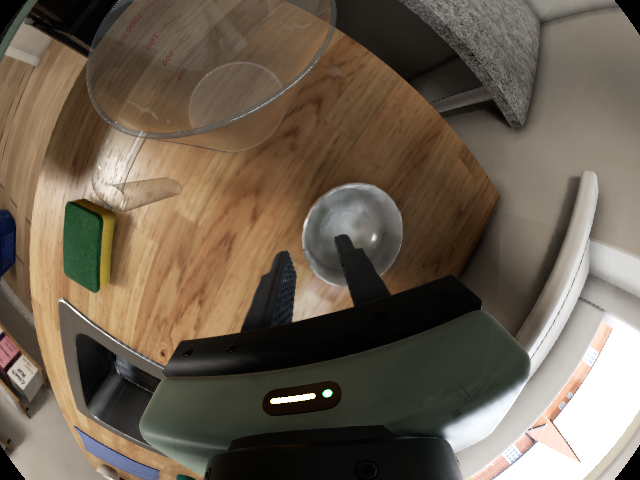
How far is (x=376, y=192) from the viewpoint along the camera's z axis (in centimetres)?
20.3

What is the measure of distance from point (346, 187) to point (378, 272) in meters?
0.091

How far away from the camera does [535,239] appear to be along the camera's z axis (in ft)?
0.689

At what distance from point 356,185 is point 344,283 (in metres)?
0.093

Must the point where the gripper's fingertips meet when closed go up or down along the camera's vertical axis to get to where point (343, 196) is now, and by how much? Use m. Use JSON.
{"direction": "up", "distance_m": 0.057}

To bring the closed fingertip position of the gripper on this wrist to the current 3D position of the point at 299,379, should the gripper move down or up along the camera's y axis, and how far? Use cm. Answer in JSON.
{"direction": "down", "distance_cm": 2.1}

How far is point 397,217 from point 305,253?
3.72 inches

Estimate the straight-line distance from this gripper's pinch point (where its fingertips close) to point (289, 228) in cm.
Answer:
6.0

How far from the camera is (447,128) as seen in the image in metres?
0.242

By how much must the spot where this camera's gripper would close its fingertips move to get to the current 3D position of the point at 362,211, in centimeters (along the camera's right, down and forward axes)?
(5.0, -4.4, 5.5)

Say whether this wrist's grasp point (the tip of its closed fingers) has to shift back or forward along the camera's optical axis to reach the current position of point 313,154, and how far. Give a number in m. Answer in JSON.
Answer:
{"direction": "forward", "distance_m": 0.033}

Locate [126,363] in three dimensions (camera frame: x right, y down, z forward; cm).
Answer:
(-52.3, 33.4, 39.6)

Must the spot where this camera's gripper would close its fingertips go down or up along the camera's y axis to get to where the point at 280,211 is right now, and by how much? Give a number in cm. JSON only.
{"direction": "up", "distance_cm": 4.2}

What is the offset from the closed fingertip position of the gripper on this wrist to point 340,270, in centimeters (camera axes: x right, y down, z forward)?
(2.6, 1.9, 5.4)

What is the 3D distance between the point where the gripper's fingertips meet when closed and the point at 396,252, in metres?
0.087

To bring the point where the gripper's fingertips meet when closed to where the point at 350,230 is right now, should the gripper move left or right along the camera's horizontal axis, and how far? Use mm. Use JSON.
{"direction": "right", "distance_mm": 37}

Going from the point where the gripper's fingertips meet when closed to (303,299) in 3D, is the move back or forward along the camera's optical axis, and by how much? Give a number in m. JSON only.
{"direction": "forward", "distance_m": 0.073}

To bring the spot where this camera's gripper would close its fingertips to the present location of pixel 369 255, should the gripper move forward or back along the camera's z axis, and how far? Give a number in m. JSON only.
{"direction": "forward", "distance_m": 0.061}

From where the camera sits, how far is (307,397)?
4.3cm

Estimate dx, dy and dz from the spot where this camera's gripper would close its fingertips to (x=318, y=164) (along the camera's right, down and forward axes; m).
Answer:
(0.003, -0.089, 0.037)
